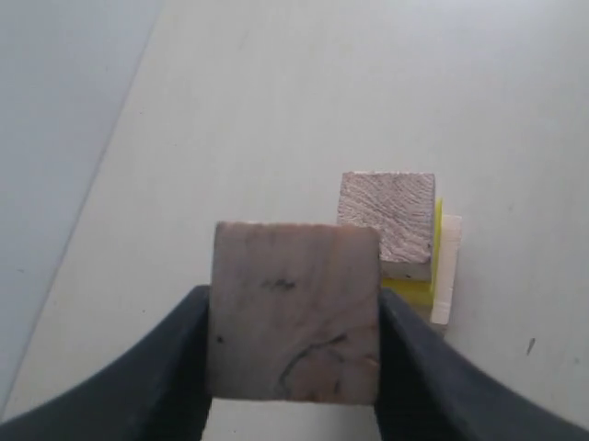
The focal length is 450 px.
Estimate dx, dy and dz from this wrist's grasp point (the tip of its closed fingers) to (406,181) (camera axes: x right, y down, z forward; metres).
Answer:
(0.057, -0.041, 0.116)

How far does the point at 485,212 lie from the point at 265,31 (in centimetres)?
33.1

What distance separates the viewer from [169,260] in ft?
1.57

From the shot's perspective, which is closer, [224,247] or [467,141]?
[224,247]

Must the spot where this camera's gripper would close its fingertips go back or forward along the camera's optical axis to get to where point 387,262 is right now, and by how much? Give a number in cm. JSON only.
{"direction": "forward", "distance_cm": 10.9}

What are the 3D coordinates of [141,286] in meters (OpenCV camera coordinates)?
(-0.159, 0.091, 0.477)

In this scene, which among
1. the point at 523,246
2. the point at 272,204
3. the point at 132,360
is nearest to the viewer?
the point at 132,360

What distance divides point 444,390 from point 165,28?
0.62m

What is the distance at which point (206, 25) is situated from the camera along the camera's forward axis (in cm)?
58.3

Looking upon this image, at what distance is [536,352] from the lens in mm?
360

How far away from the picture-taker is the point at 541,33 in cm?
45.2

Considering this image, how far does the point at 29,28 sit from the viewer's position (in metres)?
0.44

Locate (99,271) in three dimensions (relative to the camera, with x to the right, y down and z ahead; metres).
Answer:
(-0.210, 0.078, 0.497)

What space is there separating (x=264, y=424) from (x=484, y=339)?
14.17 inches

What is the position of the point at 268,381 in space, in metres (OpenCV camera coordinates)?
(-0.004, 0.029, 0.074)

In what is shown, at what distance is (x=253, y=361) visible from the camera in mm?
80

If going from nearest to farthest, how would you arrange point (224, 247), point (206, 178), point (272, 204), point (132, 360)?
point (132, 360) → point (224, 247) → point (272, 204) → point (206, 178)

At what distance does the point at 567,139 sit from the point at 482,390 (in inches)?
15.99

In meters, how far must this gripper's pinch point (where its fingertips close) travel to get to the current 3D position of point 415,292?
0.16

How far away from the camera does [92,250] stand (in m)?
0.51

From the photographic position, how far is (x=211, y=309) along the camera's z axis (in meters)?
0.10

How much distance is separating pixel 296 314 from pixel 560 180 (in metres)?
0.38

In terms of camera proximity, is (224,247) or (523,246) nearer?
(224,247)

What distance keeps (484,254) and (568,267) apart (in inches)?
2.48

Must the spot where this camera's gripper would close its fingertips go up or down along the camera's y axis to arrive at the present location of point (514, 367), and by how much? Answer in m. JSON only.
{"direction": "down", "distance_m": 0.100}

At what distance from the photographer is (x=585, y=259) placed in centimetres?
37.2
